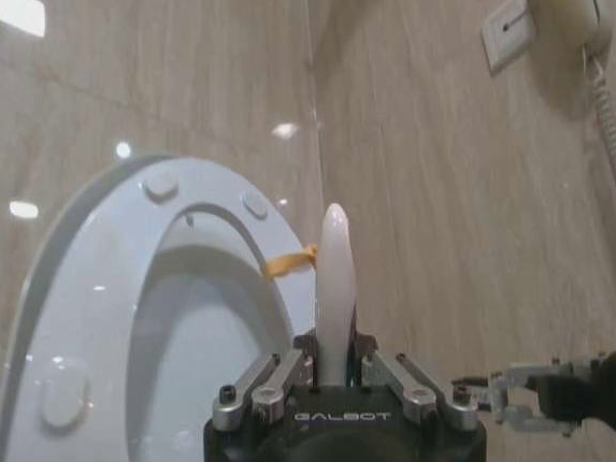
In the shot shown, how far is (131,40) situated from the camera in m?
0.80

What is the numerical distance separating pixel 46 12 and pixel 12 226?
35.4 cm

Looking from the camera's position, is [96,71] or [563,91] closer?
[563,91]

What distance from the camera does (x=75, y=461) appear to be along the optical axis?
29.6cm

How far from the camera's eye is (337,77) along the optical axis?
43.16 inches

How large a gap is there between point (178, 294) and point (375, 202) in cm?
54.4

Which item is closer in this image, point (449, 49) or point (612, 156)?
point (612, 156)

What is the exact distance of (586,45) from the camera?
1.764ft

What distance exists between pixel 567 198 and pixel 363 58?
61.9cm

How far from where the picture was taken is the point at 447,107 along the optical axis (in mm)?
753

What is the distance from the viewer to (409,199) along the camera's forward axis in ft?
2.62

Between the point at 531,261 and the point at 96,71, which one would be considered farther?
the point at 96,71

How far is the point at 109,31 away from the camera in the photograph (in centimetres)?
77.2

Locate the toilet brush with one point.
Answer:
(335, 286)

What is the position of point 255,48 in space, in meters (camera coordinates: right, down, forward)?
(-0.159, -0.411, 1.057)

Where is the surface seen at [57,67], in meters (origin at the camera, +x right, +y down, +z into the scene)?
(-0.477, -0.234, 0.680)

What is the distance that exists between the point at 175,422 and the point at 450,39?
769mm

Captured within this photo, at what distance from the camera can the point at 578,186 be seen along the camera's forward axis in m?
0.54
